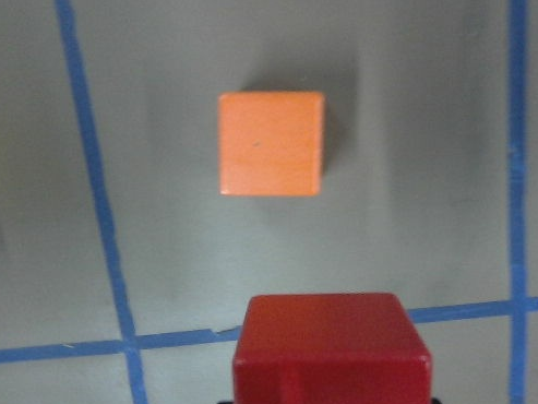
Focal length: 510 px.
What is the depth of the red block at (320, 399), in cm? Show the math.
True span ≈ 5.1 cm
Endpoints: (235, 399), (429, 399)
Span in pixels = 429 − 235 = 194 px
Distance = focal length × true span ÷ span in pixels = 510 × 5.1 ÷ 194 = 13.4 cm
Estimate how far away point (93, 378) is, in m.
0.337
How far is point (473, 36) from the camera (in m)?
0.270
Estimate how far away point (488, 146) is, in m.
0.285
